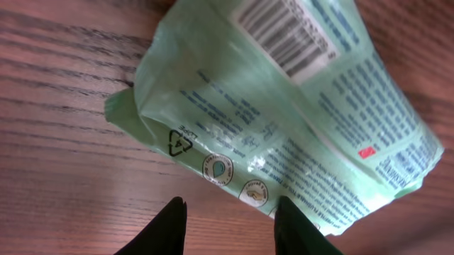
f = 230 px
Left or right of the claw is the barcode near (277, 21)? Right for the barcode near (277, 21).
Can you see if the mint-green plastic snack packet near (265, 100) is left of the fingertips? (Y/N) N
